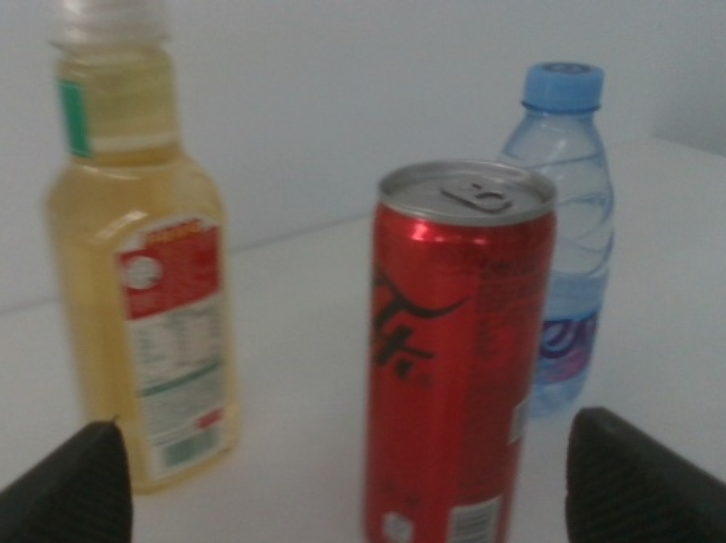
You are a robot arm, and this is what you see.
the can located at (458, 364) side relative to gripper (left/right)	right
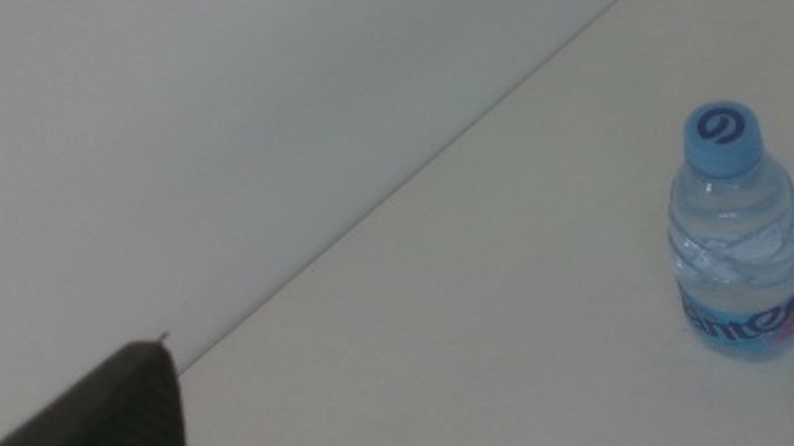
the bottle located at (741, 236) side relative to gripper (left/right)	right
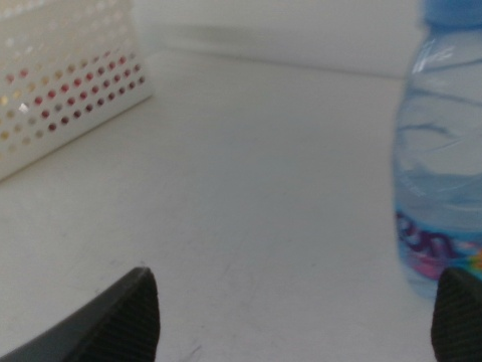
the dustbin located at (42, 84) side relative to gripper (left/right)	left
